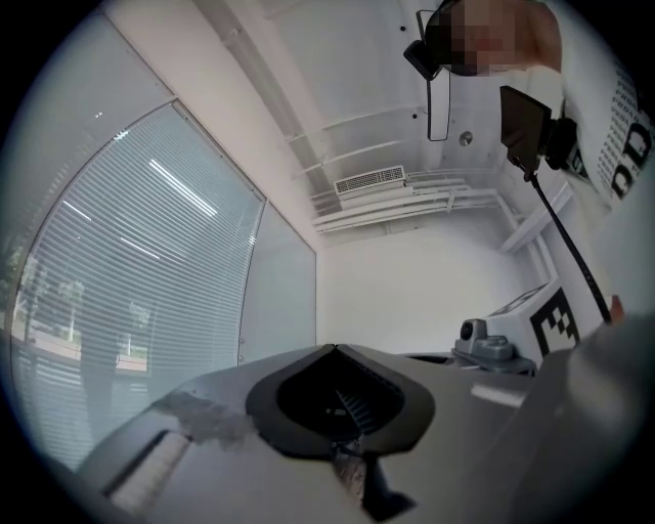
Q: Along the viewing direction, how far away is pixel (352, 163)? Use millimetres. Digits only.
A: 2032
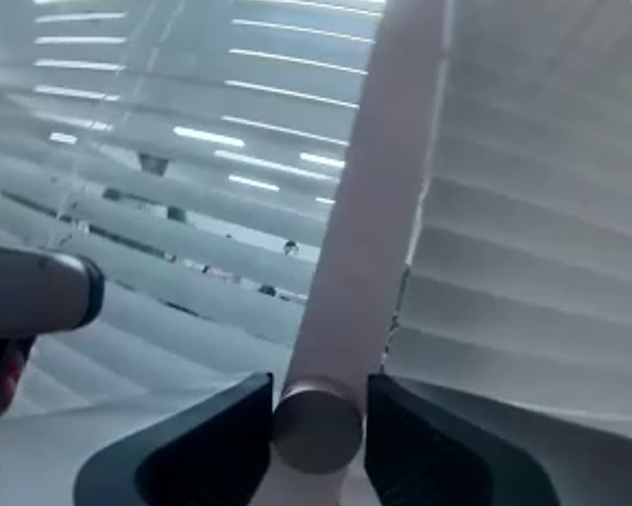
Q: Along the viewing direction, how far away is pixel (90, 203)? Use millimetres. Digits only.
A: 170
